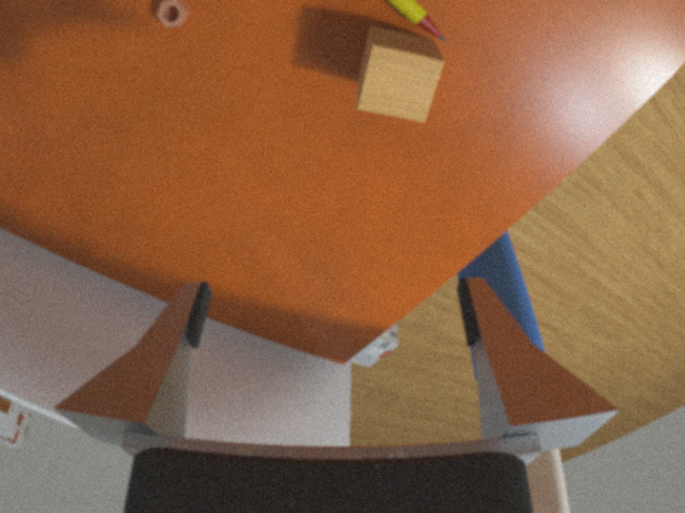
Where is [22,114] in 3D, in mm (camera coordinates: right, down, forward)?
(-250, -110, 250)

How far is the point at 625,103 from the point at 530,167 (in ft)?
0.28

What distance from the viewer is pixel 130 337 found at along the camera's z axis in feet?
1.20

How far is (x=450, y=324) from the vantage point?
76.16 inches

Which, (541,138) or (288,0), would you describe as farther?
(541,138)

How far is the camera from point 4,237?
0.34 m

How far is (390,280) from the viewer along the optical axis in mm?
371

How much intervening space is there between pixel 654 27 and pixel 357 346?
0.41m

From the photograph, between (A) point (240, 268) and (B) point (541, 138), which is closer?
(B) point (541, 138)

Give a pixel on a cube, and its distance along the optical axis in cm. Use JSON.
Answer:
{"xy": [398, 74], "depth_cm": 19.9}

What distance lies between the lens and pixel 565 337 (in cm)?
201.9

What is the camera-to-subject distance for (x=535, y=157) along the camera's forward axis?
0.27m

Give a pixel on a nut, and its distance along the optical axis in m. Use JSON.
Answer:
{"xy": [166, 14], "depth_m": 0.204}

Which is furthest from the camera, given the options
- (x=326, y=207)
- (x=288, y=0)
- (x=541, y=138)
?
(x=326, y=207)

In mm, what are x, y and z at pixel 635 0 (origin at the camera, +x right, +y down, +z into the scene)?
(177, -157, 179)

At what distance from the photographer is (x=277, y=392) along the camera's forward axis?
1.376ft

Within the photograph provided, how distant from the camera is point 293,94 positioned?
248 millimetres

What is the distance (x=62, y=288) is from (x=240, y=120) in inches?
10.11

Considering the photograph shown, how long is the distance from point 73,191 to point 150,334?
263mm
